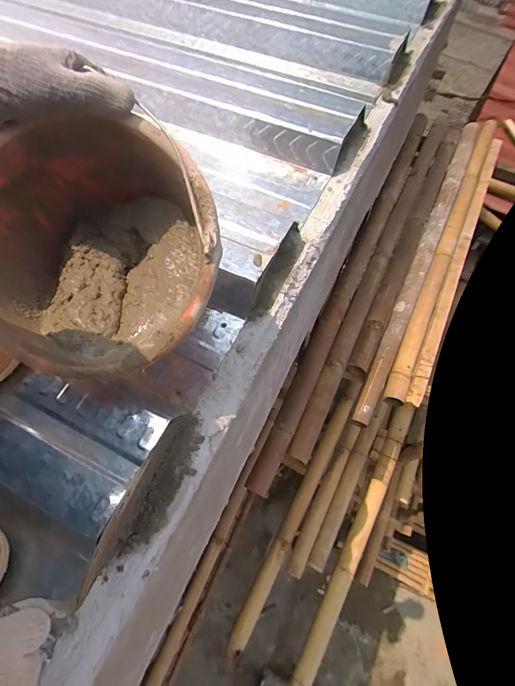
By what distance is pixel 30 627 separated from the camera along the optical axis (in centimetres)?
24.5

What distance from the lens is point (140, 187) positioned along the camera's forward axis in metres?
0.40

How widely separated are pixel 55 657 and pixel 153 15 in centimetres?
120.7

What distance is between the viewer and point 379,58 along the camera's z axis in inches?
28.24

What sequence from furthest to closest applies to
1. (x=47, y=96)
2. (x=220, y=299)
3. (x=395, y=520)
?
1. (x=395, y=520)
2. (x=220, y=299)
3. (x=47, y=96)

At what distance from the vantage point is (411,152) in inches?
54.00

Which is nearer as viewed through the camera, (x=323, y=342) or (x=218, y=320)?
(x=218, y=320)

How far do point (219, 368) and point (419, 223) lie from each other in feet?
3.48

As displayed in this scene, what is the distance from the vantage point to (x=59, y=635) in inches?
12.77

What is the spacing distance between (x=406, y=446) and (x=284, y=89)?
1315mm

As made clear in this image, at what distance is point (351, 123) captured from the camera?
23.57 inches

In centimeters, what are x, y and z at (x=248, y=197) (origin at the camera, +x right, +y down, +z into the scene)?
(-1.4, -24.6, 58.9)

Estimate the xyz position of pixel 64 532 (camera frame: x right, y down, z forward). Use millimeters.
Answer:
(-202, 199, 365)

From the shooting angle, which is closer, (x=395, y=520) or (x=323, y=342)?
(x=323, y=342)

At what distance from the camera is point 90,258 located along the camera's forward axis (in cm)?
39.4

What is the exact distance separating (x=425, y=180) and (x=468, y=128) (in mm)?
332

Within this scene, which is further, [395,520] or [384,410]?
[395,520]

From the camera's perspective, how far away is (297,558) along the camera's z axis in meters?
1.20

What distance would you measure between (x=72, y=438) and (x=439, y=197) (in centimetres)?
139.1

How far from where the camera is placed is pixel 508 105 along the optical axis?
1874mm

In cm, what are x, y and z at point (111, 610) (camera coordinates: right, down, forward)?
(-14.3, 26.3, 34.2)

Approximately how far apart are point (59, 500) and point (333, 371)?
0.76 meters

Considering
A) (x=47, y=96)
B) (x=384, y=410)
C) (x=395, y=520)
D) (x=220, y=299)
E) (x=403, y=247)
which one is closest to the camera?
(x=47, y=96)
